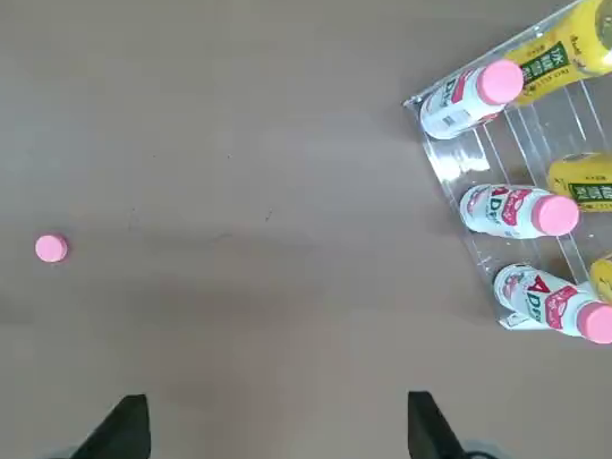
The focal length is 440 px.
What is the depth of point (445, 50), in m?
0.586
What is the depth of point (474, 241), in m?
0.615
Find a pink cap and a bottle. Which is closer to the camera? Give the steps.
Pink cap: pixel (500, 84), depth ~ 40.0 cm
Bottle: pixel (529, 291), depth ~ 52.2 cm
Depths: 40.0 < 52.2
Answer: pink cap
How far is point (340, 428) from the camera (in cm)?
65.6
